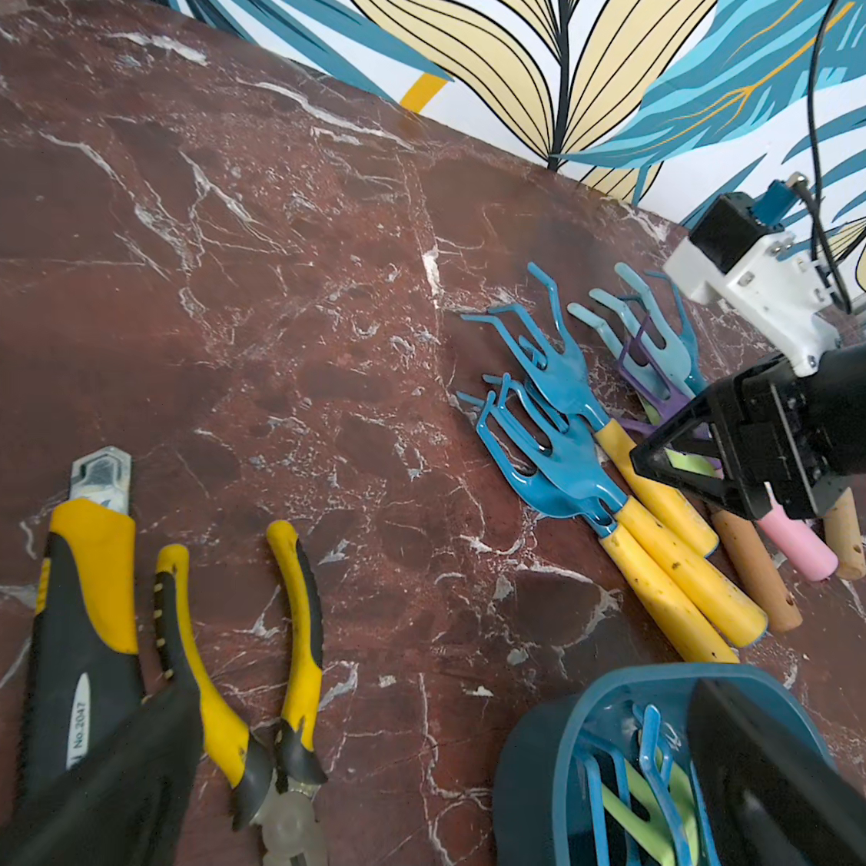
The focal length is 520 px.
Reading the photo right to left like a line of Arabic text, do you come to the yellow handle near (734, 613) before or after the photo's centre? before
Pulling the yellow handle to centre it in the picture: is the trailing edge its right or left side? right
